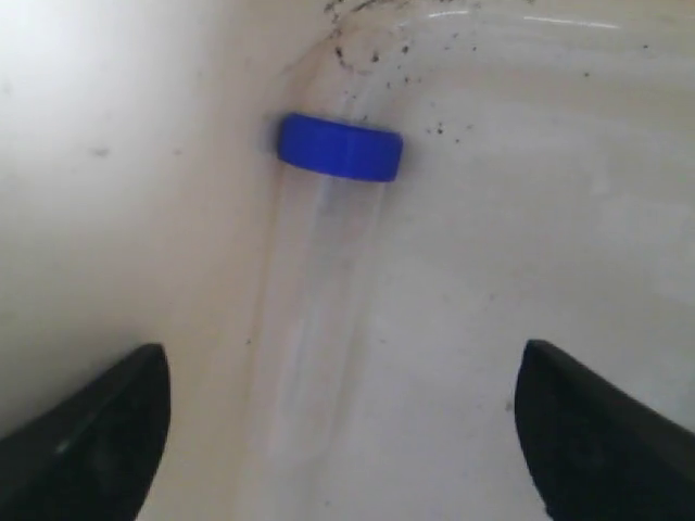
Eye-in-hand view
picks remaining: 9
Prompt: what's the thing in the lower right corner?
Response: It's a black gripper finger.

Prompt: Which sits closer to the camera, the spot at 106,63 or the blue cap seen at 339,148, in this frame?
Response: spot at 106,63

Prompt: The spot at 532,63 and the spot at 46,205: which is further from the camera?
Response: spot at 532,63

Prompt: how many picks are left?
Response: 9 picks

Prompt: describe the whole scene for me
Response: A clear tube with a blue cap lies on a dirty off-white surface, cap end toward the top of the picture. Dark specks are scattered around, mostly near the top. Two black gripper fingers poke in from the lower left and lower right corners.

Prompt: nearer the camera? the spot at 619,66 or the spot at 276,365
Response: spot at 619,66

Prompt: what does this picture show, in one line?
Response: A wrist camera view of a see-through tube with a blue lid on a grubby pale surface, between two dark gripper fingers.

